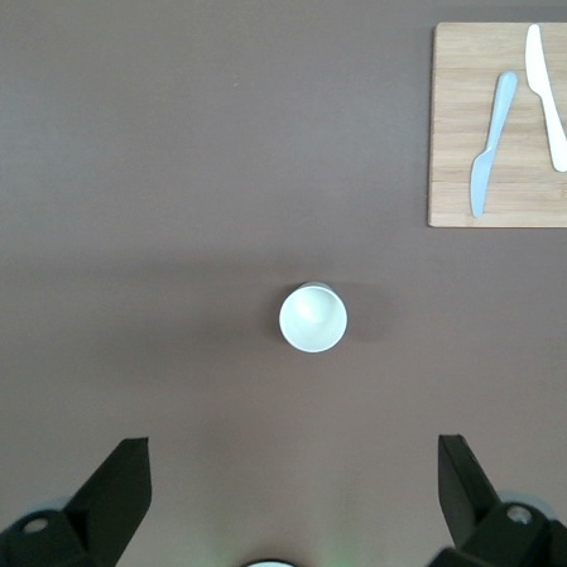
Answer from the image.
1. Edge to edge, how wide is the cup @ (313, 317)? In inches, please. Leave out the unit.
3.3
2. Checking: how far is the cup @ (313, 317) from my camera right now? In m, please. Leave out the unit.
0.596
